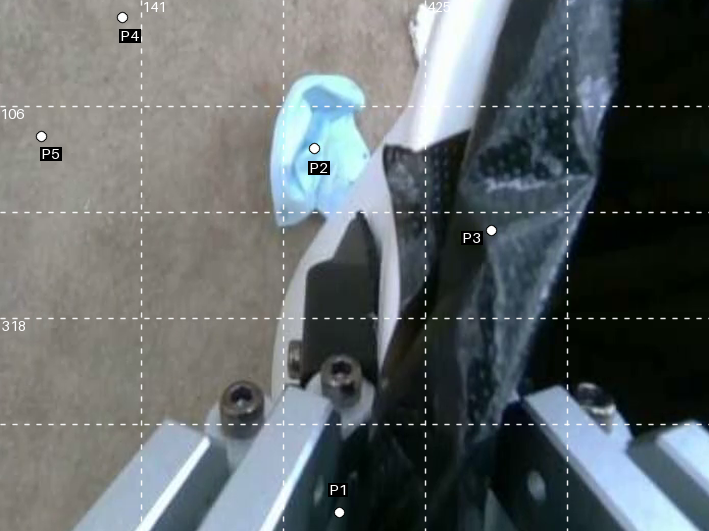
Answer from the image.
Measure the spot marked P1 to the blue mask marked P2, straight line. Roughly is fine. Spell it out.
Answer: three hundred ten millimetres
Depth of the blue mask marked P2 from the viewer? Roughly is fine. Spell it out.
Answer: three hundred eighty-seven millimetres
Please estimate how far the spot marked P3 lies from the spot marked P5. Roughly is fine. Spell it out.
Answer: three hundred forty-one millimetres
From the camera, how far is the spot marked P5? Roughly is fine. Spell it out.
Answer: three hundred twenty-five millimetres
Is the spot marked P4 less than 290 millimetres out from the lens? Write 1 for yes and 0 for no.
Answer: 0
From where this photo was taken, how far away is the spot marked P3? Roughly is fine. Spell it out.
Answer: eighty-four millimetres
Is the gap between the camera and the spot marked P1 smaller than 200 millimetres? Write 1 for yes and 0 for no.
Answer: 1
